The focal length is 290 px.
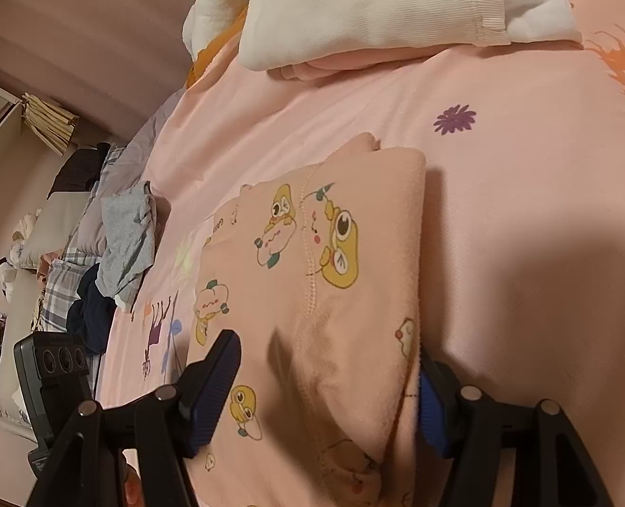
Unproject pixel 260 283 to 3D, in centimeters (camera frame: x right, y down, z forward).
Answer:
(-2.6, 1.5, 14.3)

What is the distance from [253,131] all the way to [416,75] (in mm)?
219

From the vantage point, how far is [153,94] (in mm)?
936

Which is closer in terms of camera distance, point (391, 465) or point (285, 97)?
point (391, 465)

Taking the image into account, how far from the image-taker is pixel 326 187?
0.125 m

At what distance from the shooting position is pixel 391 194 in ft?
0.327

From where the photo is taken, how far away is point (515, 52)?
10.2 centimetres

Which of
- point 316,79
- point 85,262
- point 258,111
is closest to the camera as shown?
point 316,79

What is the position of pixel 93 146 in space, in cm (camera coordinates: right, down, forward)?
(-112.9, -55.7, 109.5)

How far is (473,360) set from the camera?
81 mm

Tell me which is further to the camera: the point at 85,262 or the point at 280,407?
the point at 85,262

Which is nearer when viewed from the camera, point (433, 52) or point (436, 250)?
point (436, 250)

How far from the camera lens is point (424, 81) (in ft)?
0.463

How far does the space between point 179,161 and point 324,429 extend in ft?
1.384

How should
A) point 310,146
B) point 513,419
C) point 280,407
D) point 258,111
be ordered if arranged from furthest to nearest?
1. point 258,111
2. point 310,146
3. point 280,407
4. point 513,419

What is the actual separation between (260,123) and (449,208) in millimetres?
265

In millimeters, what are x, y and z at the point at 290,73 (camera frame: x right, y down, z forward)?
(-22, -175, 240)

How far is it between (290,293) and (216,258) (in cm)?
9.2

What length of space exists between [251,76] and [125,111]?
1.144 metres

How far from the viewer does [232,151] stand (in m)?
0.343

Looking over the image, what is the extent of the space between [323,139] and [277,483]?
0.684ft

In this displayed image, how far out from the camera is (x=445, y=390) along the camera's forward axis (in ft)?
0.230

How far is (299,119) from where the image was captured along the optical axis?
245 mm
